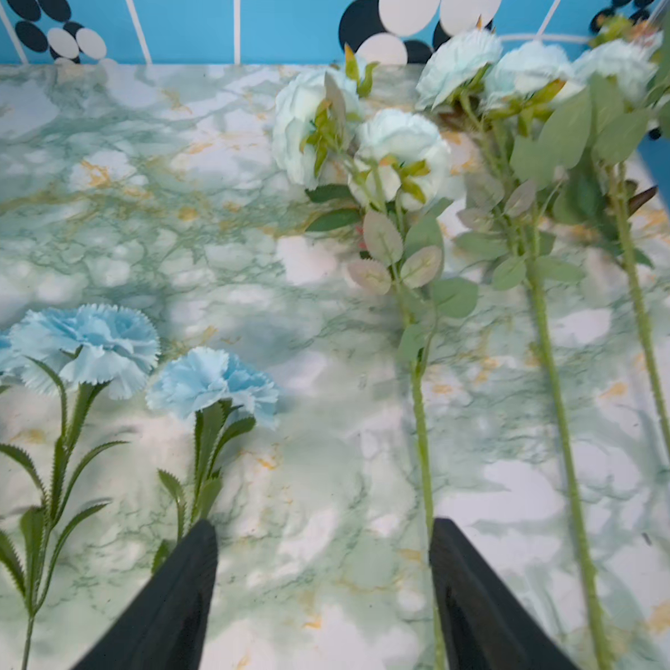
The distance from the fingertips to the peony sprays located at (400, 146) is 25 cm.
The distance from the fingertips to the blue carnations located at (89, 348) is 17 cm.
